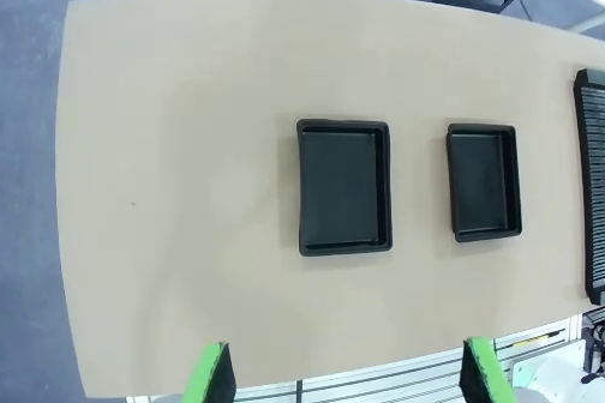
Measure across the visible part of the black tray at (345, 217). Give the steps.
Actual size ≈ 19.0 cm
Edge pixels: (343, 122), (345, 253)
Apparent size = √((345 - 343)² + (253 - 122)²) = 131 px
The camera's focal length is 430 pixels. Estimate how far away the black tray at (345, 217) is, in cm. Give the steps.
Distance from the camera = focal length · actual size / apparent size = 430 · 19.0 / 131 = 62.4 cm
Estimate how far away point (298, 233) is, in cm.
62.2
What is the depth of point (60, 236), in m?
0.516
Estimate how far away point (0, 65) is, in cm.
113.6
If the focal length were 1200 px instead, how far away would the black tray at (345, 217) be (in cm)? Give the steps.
Distance from the camera = focal length · actual size / apparent size = 1200 · 19.0 / 131 = 174.0 cm
